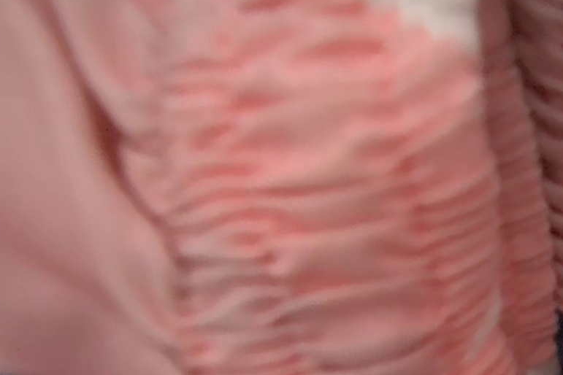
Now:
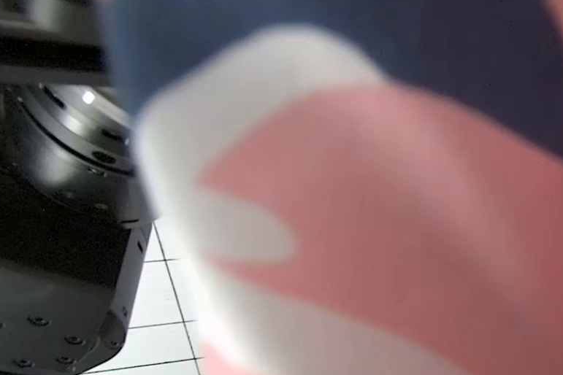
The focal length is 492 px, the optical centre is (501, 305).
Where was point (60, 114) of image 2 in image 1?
out of view
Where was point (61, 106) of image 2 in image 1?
out of view
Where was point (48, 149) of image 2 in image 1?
out of view
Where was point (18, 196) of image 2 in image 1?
out of view
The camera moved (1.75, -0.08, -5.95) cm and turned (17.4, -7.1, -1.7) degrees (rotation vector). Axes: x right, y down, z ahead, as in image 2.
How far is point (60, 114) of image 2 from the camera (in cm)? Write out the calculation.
Match in image 1: out of view, so can't triangulate
Depth by eye ≈ 14.9 cm
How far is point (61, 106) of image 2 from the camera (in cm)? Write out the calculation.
Match in image 1: out of view, so can't triangulate
Depth by eye ≈ 14.8 cm
